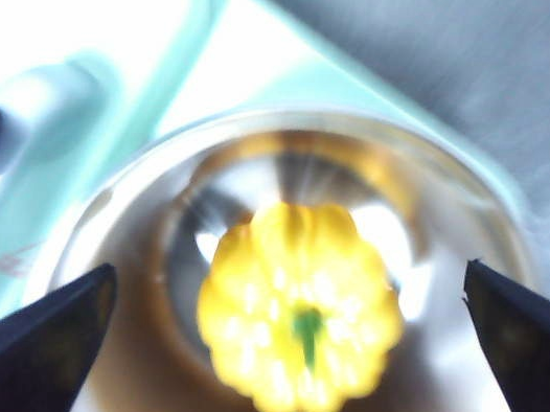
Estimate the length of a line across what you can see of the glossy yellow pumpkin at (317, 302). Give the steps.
Actual size ≈ 7.1 cm
Opposite edges: (211, 351), (384, 273)
Apparent size = √((384 − 211)² + (351 − 273)²) = 190 px
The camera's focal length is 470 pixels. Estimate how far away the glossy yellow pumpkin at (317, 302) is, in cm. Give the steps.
Depth = focal length × actual size ÷ apparent size = 470 × 7.1 ÷ 190 = 17.6 cm
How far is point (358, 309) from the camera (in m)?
0.17
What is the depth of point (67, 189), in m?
0.19
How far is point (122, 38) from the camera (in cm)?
17.5
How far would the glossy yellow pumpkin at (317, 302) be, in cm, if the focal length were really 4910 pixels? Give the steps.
Depth = focal length × actual size ÷ apparent size = 4910 × 7.1 ÷ 190 = 183.5 cm
